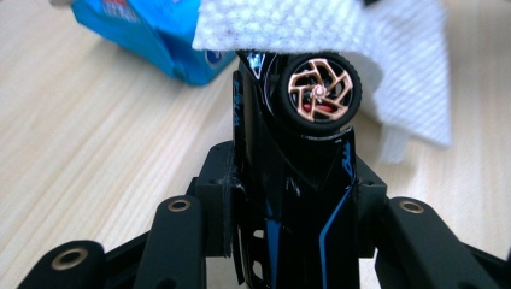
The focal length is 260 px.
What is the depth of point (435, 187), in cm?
15.7
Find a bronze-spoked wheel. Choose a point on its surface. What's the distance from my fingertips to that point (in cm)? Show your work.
Where the fingertips would meet: pixel (277, 162), depth ≈ 11.4 cm
Bronze-spoked wheel: pixel (318, 99), depth ≈ 7.0 cm
Forward = object depth − fingertip depth = 7.0 − 11.4 = -4.4 cm
Right of the fingertips ≈ 0.7 cm
Down from the fingertips ≈ -2.0 cm
Distance = √(forward² + right² + down²) = √((-4.4)² + 0.7² + (-2.0)²) = 4.9 cm
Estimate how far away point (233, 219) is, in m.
0.079
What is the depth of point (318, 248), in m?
0.069
